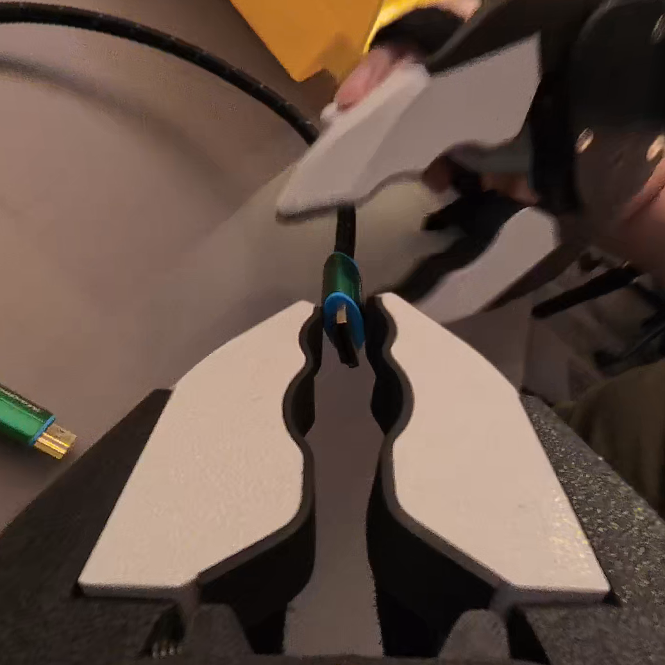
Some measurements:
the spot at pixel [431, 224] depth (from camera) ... 27.4 cm
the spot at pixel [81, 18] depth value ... 22.6 cm
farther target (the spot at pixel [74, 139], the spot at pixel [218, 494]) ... the spot at pixel [74, 139]
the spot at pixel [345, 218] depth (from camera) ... 18.2 cm
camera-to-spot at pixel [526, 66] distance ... 15.7 cm
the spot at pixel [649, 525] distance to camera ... 6.9 cm
